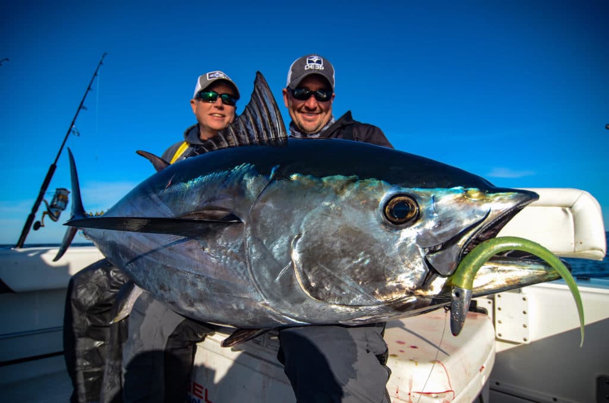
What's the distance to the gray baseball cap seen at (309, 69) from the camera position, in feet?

5.0 feet

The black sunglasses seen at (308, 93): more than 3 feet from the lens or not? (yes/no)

Yes

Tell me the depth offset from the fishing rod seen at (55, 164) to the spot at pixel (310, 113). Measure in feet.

-3.9 feet

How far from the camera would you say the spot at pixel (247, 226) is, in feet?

2.7 feet

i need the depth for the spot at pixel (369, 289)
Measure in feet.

2.4 feet

